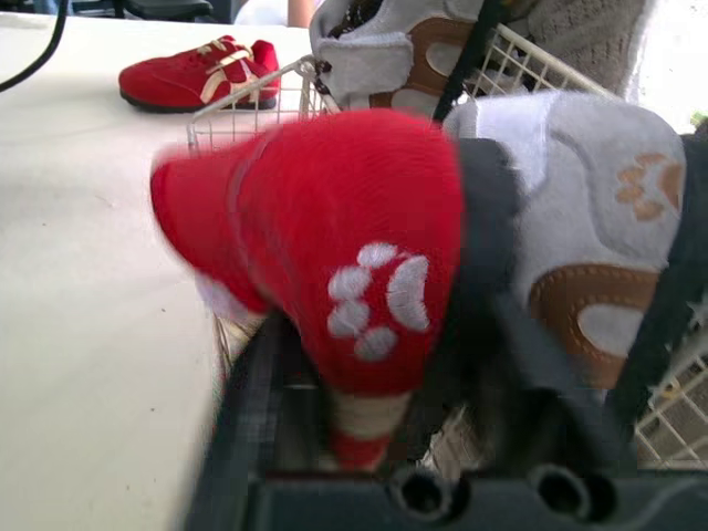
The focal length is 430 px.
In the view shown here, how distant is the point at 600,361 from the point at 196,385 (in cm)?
21.7

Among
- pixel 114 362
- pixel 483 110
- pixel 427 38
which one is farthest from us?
pixel 114 362

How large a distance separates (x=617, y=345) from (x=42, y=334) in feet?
0.95

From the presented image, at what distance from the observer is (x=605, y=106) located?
0.272ft

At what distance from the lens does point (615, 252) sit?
8.1cm

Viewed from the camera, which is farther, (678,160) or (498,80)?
(498,80)

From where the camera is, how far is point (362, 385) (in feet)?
0.23

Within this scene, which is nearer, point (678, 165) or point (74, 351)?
point (678, 165)

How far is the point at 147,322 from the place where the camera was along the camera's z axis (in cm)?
26.8

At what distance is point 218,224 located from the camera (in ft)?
0.26

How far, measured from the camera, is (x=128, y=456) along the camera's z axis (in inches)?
8.44

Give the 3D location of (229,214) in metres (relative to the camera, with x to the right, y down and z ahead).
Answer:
(-0.021, -0.009, 0.076)

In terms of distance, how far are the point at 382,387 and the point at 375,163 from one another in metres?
0.04

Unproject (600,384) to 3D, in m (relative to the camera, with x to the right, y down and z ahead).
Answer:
(0.050, 0.024, 0.085)

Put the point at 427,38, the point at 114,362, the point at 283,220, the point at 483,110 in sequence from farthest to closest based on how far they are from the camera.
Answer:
the point at 114,362 > the point at 427,38 > the point at 483,110 > the point at 283,220

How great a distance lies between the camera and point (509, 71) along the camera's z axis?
18.9 cm

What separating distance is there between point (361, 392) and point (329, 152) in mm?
38

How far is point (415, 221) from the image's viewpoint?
6.2 cm

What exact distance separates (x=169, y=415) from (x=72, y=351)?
2.85 inches

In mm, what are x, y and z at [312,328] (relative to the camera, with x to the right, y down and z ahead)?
(-6, 9, 65)

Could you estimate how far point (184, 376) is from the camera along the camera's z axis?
24.7 cm

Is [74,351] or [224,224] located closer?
[224,224]

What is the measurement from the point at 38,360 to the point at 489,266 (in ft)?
0.88
